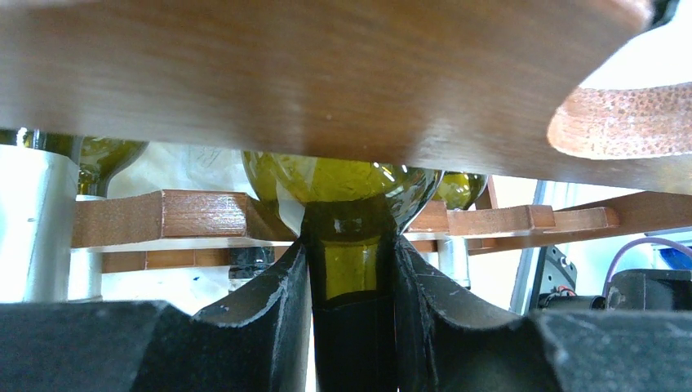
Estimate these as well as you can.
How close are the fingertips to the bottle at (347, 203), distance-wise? About 46 mm.
